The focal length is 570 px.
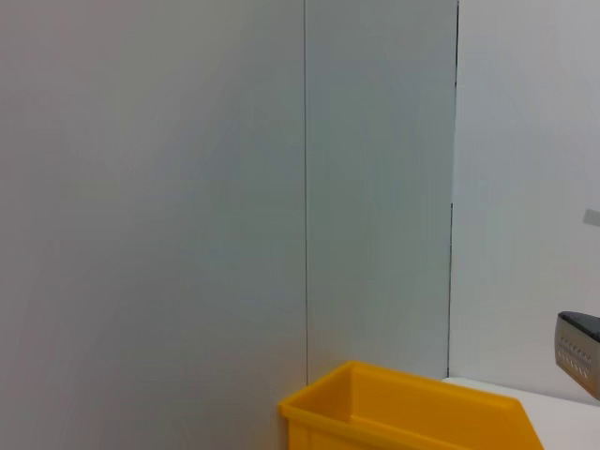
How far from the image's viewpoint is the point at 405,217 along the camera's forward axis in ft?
2.437

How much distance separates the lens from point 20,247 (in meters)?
0.318

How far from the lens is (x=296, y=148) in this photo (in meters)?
0.528

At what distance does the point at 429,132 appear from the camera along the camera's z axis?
2.572 ft

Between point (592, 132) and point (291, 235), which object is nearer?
point (291, 235)

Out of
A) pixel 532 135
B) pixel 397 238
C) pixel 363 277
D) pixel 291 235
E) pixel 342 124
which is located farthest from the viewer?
pixel 532 135

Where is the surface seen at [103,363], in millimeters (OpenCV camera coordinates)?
(-122, 87, 369)

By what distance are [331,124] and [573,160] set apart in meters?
0.406

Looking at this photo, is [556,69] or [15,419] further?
[556,69]

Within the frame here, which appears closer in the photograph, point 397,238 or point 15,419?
point 15,419

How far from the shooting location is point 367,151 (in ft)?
2.107

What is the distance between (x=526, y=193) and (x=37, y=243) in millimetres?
695

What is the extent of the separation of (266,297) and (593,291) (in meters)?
0.530

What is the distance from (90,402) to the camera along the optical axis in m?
0.363

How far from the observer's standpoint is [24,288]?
32.1 centimetres

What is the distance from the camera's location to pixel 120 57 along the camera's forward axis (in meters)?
0.361

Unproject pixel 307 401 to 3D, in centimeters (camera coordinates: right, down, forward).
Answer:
(1.4, 17.0, 55.8)

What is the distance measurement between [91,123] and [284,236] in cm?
22.0

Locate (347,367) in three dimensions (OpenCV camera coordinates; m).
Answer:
(0.059, 0.154, 0.626)

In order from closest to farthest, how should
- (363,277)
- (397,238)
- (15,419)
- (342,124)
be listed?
(15,419) < (342,124) < (363,277) < (397,238)

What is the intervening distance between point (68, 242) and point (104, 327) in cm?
6.2

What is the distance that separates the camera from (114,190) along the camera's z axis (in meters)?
0.365

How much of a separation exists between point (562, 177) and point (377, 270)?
0.318m
